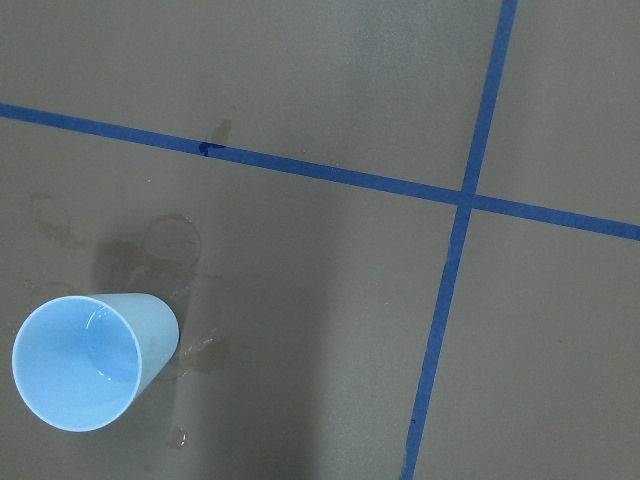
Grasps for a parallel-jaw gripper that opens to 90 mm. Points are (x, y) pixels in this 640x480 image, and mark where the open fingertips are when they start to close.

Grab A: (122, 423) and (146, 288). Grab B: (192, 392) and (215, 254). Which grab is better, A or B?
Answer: A

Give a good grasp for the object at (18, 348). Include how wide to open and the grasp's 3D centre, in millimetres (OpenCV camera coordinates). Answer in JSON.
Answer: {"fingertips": [[99, 278], [160, 394]], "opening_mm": 90, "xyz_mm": [-131, 68, 318]}

